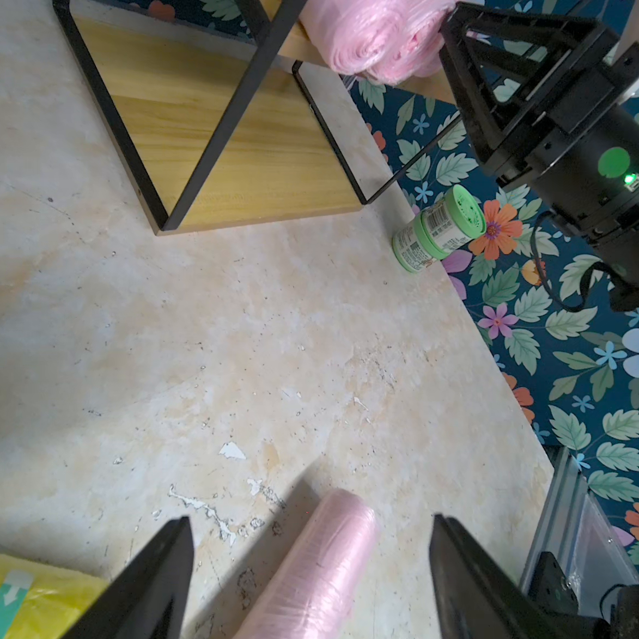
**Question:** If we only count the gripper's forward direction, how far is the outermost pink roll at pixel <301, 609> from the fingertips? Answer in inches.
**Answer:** 2.4

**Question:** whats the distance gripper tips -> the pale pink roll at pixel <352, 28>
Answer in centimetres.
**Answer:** 20.4

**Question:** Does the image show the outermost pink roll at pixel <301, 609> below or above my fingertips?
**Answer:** Below.

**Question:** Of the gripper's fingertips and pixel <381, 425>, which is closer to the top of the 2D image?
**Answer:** Pixel <381, 425>.

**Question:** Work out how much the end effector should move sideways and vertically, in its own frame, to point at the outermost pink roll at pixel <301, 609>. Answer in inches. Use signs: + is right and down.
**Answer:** -0.4, 5.9

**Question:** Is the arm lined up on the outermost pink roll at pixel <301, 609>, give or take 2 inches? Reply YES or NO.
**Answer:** NO.

